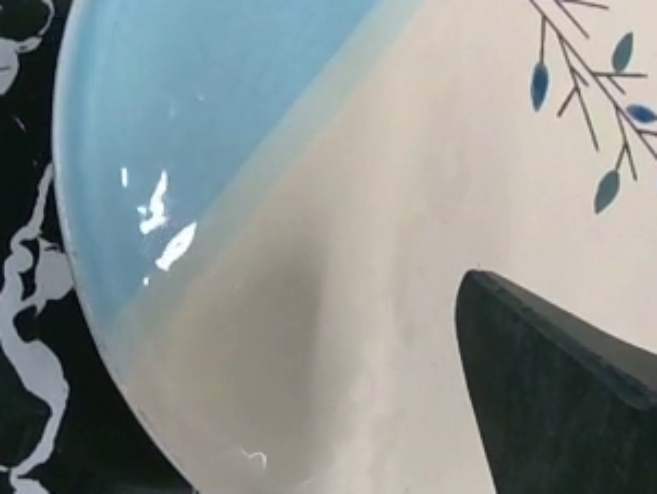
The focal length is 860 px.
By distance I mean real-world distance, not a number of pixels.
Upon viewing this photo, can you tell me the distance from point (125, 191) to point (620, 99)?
0.467ft

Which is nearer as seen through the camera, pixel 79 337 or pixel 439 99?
pixel 439 99

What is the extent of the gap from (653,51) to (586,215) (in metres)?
0.054

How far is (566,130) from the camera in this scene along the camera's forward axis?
0.234 metres

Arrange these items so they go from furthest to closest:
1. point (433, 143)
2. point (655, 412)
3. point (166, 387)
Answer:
point (433, 143) > point (166, 387) > point (655, 412)

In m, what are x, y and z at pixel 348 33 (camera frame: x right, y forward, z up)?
(0.004, 0.206, 0.052)

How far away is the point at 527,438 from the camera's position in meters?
0.123

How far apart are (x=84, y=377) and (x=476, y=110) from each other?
0.130 metres

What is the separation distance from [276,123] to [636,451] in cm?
12.4

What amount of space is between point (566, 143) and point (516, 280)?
4.0 centimetres

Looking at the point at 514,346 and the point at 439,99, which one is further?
the point at 439,99

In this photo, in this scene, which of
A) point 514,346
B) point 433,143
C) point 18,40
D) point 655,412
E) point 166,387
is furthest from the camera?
point 18,40

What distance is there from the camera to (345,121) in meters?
0.205

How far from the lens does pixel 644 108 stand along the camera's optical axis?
0.247 m

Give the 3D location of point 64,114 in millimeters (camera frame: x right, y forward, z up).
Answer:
(-54, 169, 27)

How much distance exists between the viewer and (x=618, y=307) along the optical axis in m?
0.241

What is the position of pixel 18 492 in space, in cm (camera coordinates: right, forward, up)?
(-8.4, 22.6, -6.6)

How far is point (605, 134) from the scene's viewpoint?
240mm

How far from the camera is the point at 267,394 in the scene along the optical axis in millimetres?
194

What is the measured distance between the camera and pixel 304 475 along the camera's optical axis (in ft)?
0.648

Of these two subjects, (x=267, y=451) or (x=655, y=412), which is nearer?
(x=655, y=412)

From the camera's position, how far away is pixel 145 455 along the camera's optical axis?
0.814 feet

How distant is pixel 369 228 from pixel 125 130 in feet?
0.209
